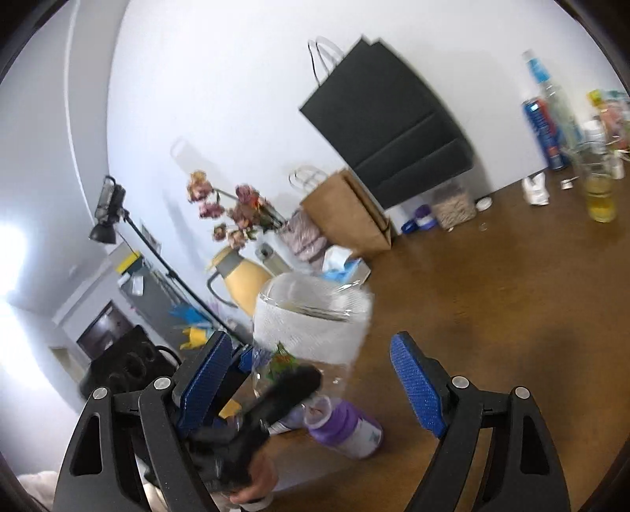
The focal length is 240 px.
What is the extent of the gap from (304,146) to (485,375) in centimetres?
70.2

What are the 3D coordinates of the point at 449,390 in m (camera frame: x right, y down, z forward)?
(0.049, 0.044, 0.068)

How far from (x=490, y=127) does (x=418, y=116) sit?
21.6cm

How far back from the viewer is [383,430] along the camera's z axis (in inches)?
10.09

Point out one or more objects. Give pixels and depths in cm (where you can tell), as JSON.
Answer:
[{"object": "purple-capped bottle", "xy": [347, 427], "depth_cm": 22.2}, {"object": "glass", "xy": [599, 185]}, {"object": "table", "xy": [492, 299], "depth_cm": 28.3}, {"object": "yellow jug", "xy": [240, 282], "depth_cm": 66.4}]

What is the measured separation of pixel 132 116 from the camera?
0.915 metres

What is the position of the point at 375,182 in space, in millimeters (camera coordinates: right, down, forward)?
(147, -193, 516)

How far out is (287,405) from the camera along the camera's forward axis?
104 mm

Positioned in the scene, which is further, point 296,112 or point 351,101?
point 296,112

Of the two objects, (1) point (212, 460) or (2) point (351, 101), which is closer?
(1) point (212, 460)

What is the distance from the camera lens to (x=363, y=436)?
0.227 metres

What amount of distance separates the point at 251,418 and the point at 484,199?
621 millimetres

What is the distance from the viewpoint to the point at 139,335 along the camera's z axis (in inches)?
6.12

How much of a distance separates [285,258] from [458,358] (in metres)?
0.816

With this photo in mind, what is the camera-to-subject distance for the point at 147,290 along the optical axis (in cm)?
242.9

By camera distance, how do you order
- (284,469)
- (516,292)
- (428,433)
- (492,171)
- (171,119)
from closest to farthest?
(428,433), (516,292), (284,469), (492,171), (171,119)

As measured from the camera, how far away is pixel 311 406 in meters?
0.253

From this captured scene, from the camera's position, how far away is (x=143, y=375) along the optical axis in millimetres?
130
